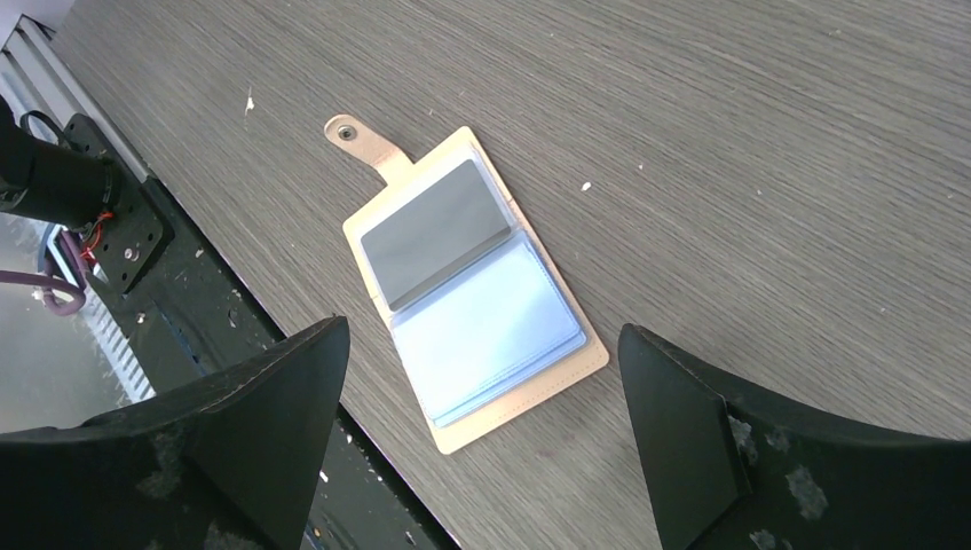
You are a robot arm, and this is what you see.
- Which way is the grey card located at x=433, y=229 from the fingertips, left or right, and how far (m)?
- It comes to 0.029 m left.
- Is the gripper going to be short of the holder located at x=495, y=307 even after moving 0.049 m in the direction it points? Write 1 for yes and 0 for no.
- 1
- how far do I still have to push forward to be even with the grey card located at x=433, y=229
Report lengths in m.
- 0.119 m forward.
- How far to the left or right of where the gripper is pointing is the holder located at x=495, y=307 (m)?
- Estimate: 0.006 m right.
